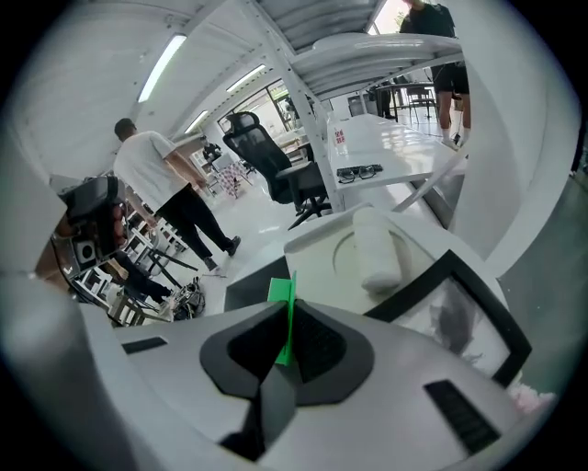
**Give me the range from the camera to the spot at pixel [264, 161].
(1) 38.1 in (2) 24.7 in (3) 90.3 in (4) 58.6 in**
1

**Give me the range from the camera to the spot at pixel [393, 307].
(1) 6.8 in (2) 1.6 in (3) 13.8 in (4) 3.3 in**
4

**Give me the range from the camera to the spot at pixel [220, 270].
(1) 32.8 in (2) 61.6 in**
2

**Give me the range from the camera to the spot at pixel [284, 229].
(1) 116.6 in (2) 63.1 in**
2

